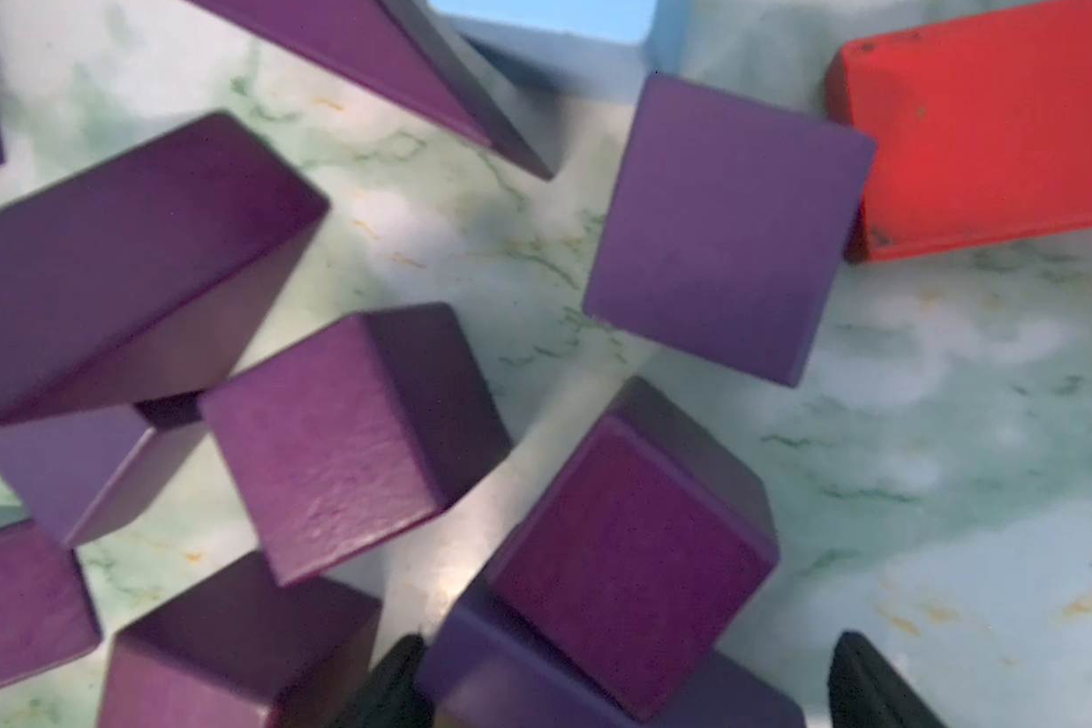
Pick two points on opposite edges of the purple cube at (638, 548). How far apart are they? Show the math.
Physical size ≈ 3.0 cm
Edges: (555, 479), (729, 624)
Size in the image = √((729 - 555)² + (624 - 479)²) = 226 px
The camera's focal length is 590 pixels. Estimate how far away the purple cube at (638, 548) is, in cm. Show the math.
Depth = focal length · physical size / size in the image = 590 · 3.0 / 226 = 7.8 cm
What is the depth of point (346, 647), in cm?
10.5
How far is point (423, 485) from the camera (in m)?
0.085
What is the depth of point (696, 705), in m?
0.093
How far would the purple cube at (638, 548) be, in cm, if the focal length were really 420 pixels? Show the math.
Depth = focal length · physical size / size in the image = 420 · 3.0 / 226 = 5.6 cm
